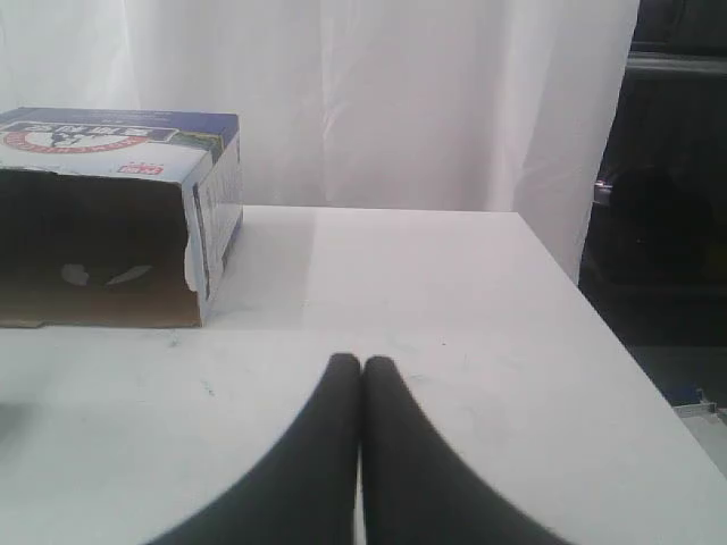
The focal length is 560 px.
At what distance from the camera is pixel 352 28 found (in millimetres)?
636

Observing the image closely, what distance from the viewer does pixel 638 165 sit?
3.710 ft

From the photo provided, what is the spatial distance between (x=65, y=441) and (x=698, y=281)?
1161 millimetres

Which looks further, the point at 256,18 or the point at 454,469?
the point at 256,18

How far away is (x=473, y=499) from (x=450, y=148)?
0.66 metres

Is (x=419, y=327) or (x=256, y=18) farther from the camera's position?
(x=256, y=18)

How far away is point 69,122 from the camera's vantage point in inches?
21.68

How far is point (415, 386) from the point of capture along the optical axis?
0.41 meters

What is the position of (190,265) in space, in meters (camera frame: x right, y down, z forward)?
(-0.131, 0.013, 0.428)

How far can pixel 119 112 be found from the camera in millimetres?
590

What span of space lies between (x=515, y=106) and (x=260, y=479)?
654 mm

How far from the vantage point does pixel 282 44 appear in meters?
0.64

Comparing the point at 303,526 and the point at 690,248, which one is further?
the point at 690,248

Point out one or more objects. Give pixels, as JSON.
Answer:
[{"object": "box", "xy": [115, 215]}]

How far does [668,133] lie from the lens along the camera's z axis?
42.89 inches

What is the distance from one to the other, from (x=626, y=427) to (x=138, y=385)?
1.113 ft

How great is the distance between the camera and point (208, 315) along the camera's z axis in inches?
19.37

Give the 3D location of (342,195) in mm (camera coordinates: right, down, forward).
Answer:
(-25, -67, 727)
